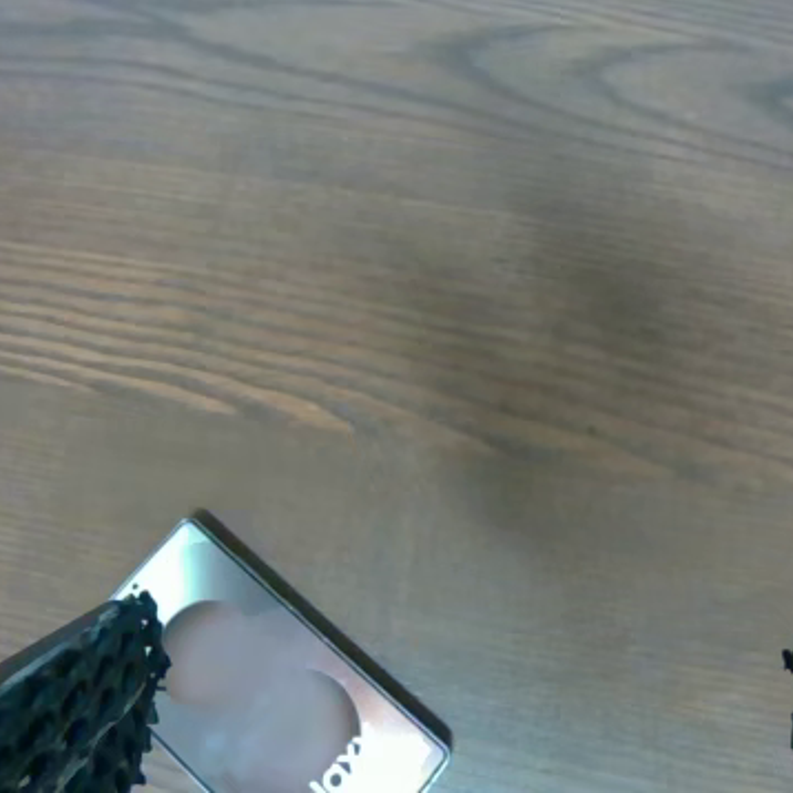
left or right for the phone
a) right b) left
b)
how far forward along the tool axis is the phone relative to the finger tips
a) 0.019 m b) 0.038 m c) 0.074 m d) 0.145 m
d)
